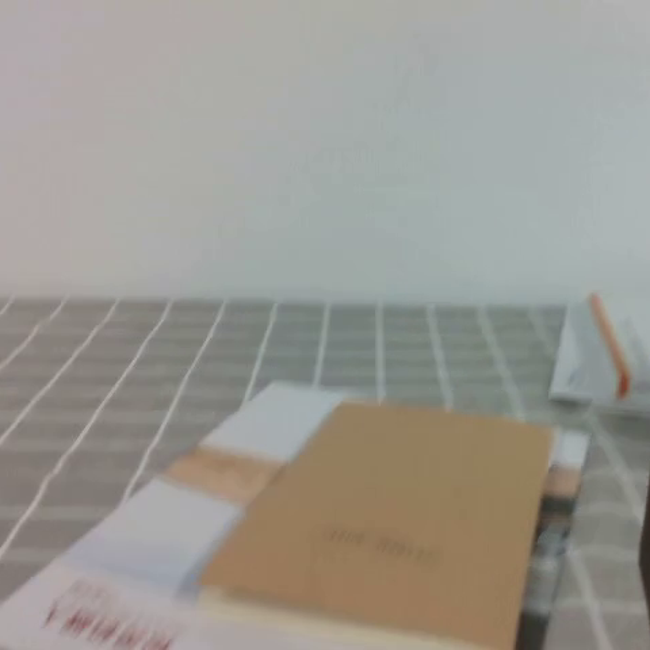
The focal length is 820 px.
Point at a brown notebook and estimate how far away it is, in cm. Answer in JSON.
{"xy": [390, 538], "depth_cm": 40.1}
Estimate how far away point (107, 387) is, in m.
0.60
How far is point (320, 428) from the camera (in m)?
0.51
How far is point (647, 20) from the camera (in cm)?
68.7
